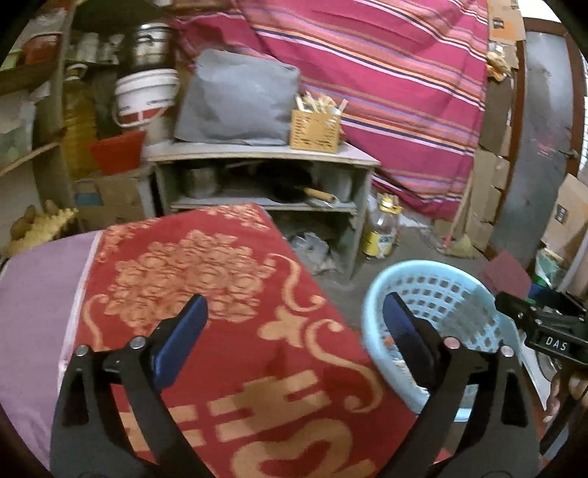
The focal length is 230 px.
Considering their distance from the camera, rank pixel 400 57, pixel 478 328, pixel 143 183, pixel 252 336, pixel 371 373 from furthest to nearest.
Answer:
1. pixel 400 57
2. pixel 143 183
3. pixel 478 328
4. pixel 252 336
5. pixel 371 373

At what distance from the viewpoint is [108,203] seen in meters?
0.550

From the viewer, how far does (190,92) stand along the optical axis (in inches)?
26.76

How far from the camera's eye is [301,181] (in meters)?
0.801

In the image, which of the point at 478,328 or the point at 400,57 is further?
the point at 400,57

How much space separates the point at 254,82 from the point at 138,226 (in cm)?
56.9

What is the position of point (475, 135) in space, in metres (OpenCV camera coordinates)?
(1.179, -0.639, 1.017)

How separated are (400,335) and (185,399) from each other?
183 millimetres

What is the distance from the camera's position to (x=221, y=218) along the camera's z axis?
40.1cm

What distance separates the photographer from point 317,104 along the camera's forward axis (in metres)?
0.662

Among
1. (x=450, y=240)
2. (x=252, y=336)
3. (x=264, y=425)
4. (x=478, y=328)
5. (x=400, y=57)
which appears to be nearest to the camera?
(x=264, y=425)

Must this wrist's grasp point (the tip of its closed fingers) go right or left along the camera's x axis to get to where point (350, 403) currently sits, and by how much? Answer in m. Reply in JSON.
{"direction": "right", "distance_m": 0.049}

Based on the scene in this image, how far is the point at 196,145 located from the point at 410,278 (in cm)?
78.6

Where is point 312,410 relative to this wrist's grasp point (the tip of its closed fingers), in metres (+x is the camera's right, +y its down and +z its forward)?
(0.016, 0.113, 0.018)

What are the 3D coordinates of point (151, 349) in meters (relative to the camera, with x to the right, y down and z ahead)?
(-0.052, 0.042, 0.064)

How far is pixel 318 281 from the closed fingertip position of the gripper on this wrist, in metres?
0.869

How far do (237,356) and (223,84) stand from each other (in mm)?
768

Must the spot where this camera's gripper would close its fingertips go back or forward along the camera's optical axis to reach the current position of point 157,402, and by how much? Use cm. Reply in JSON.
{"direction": "back", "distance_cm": 9.0}

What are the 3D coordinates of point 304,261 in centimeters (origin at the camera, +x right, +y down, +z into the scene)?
(4.4, 11.7, 95.1)

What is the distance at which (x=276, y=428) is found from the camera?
0.434 feet

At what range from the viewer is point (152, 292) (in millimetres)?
243

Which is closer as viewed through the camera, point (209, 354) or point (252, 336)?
point (209, 354)

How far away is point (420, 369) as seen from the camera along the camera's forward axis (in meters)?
0.066

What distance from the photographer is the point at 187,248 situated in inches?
12.78

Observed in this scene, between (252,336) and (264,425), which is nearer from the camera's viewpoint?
(264,425)

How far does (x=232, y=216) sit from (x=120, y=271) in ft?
0.738

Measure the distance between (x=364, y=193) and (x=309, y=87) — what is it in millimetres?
529
